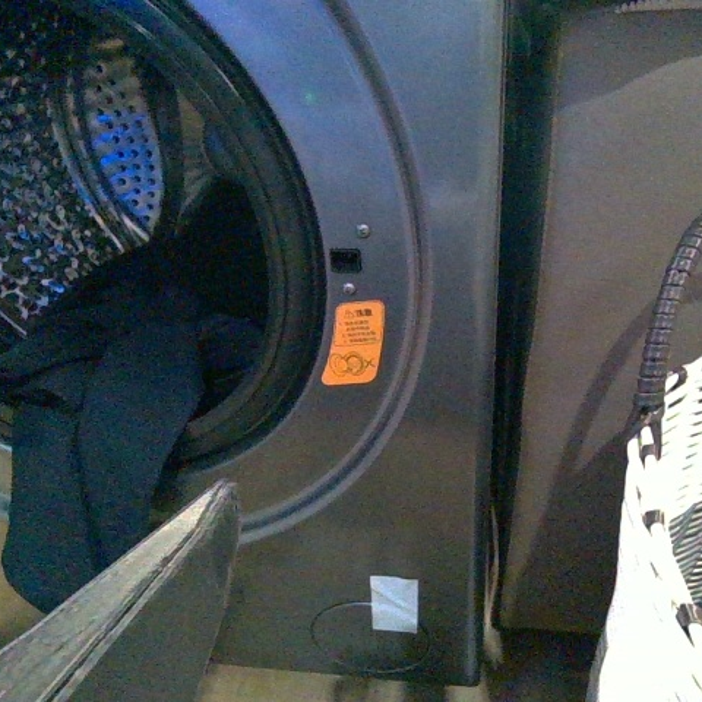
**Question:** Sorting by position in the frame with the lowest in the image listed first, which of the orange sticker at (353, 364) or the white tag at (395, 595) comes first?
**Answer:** The white tag

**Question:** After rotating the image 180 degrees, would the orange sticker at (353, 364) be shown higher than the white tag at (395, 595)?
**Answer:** No

